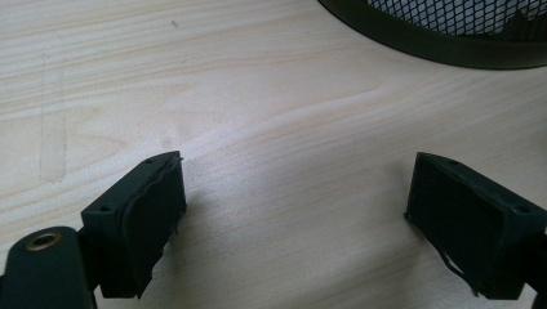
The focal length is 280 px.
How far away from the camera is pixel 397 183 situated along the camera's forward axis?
11.6cm

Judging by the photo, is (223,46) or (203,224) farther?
(223,46)

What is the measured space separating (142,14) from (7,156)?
0.099 meters

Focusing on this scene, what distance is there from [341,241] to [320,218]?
11mm

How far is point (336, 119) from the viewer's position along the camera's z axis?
13.0cm

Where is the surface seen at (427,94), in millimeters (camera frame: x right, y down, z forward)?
(75, -30, 136)

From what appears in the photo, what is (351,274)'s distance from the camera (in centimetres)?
10.1

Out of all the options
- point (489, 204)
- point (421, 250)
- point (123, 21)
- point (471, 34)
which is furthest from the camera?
point (123, 21)

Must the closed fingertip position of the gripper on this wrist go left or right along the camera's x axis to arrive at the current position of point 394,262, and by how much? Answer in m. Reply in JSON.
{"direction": "right", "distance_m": 0.035}

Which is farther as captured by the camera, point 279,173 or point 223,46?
point 223,46

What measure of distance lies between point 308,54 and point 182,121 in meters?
0.074

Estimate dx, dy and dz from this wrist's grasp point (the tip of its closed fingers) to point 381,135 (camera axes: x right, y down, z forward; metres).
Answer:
(0.039, -0.016, 0.012)

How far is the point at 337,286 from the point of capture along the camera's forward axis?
0.099 m

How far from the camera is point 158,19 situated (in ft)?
0.520

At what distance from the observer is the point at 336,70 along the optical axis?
0.143 metres

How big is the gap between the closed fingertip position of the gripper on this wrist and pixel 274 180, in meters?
0.010

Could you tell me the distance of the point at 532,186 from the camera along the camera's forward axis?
115mm

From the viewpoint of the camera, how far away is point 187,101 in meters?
0.133

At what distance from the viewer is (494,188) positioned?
71 millimetres

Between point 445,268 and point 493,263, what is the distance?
41 millimetres

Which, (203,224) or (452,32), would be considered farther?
(452,32)

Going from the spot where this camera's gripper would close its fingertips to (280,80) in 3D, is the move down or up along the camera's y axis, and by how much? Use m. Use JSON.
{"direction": "up", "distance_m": 0.044}

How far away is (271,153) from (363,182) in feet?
0.132

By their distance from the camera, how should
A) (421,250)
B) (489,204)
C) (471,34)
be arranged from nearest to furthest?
(489,204) < (421,250) < (471,34)

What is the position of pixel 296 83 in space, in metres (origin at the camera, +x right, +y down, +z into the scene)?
(0.011, -0.036, 0.139)

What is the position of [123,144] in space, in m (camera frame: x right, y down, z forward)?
(-0.066, -0.004, 0.122)

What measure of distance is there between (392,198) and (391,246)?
19mm
